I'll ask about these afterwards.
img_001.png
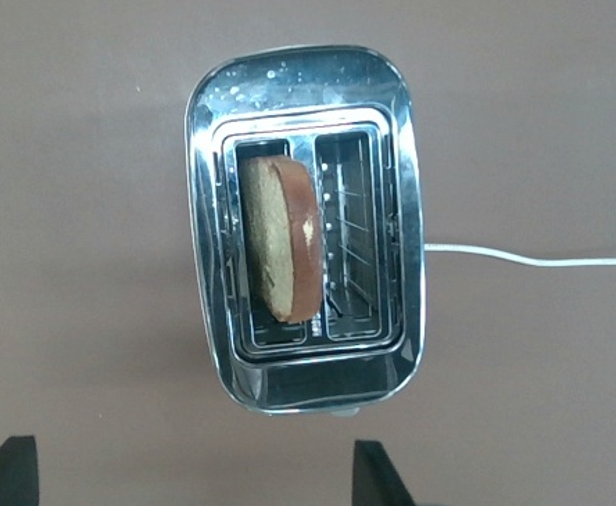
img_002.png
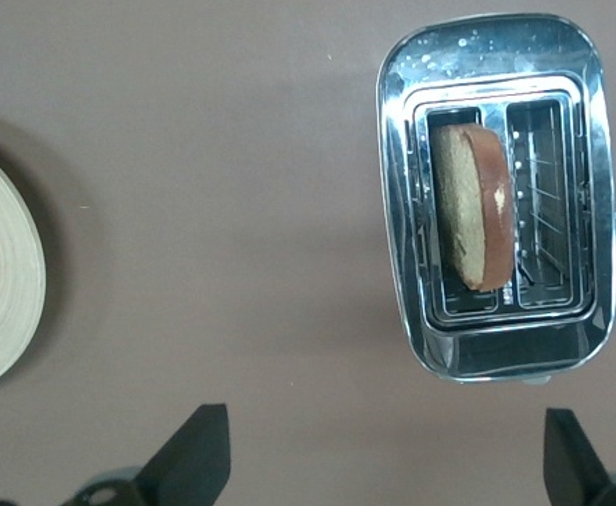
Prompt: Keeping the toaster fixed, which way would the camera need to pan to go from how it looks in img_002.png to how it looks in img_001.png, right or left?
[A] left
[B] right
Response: [B]

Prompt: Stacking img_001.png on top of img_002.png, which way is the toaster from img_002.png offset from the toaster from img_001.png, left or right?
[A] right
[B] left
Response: [A]

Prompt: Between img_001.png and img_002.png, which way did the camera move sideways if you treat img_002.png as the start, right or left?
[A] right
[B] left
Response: [A]

